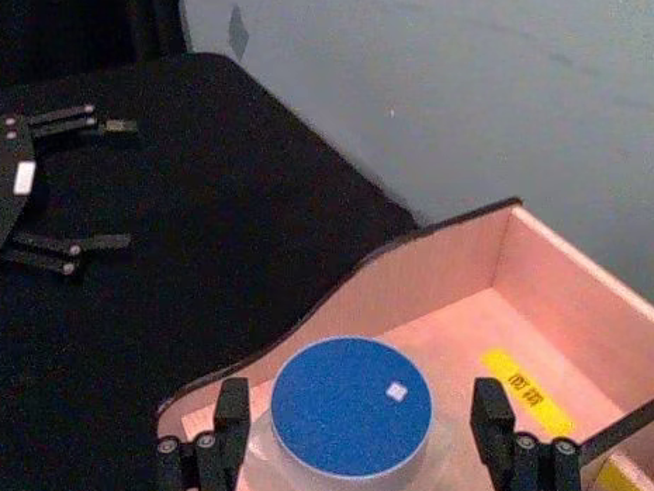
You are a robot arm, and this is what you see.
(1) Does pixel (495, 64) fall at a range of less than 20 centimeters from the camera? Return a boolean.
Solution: False
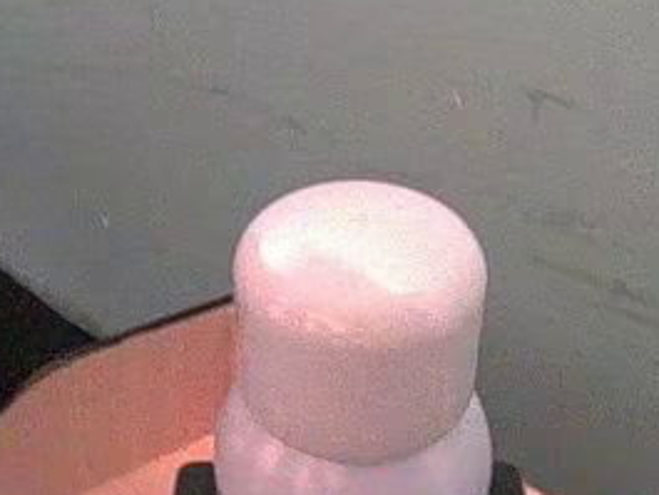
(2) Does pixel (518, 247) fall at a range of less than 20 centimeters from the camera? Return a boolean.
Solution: False
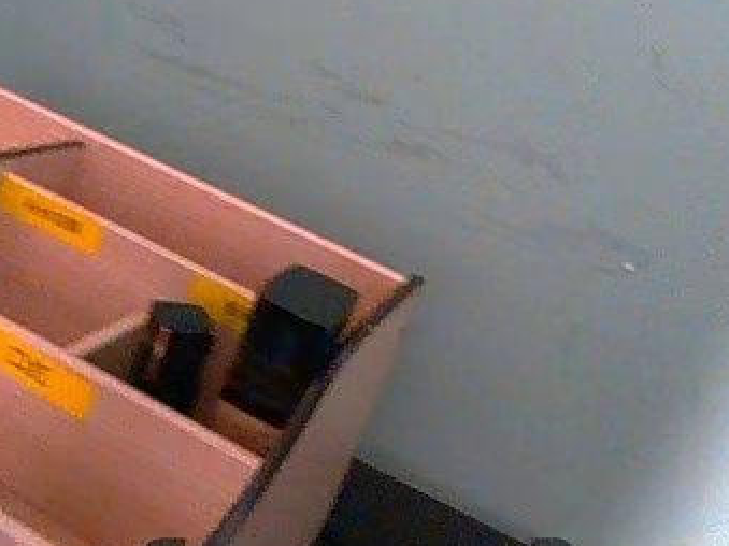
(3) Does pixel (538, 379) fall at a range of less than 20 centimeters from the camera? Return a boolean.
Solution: False
